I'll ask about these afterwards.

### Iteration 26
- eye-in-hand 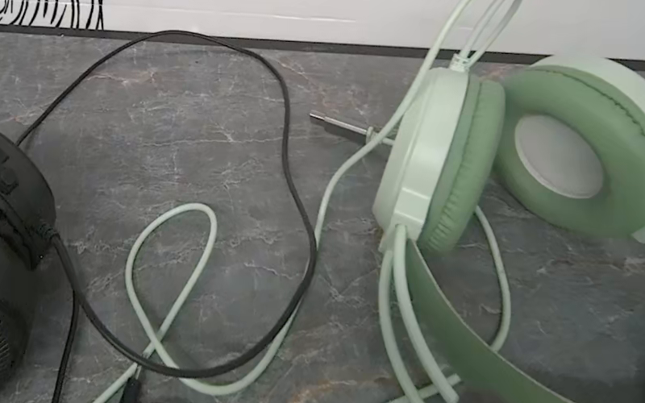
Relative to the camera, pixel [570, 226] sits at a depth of 372 millimeters.

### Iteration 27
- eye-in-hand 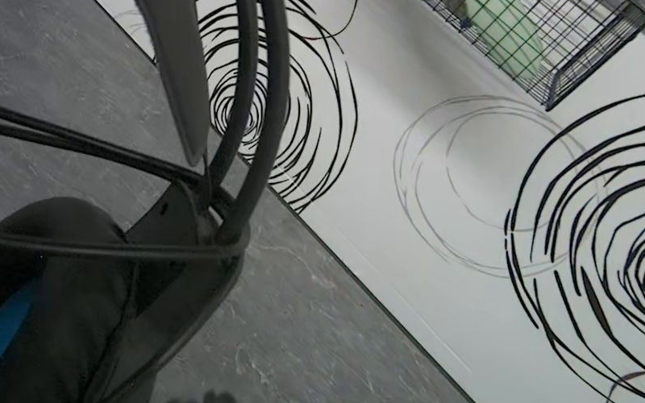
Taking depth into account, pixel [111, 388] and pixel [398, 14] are 584 millimeters apart.
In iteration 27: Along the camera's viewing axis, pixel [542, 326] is 696 millimeters out.
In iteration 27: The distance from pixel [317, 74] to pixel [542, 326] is 367 millimeters.
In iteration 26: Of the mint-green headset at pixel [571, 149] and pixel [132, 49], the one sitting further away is pixel [132, 49].
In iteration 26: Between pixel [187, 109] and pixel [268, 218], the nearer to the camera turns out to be pixel [268, 218].
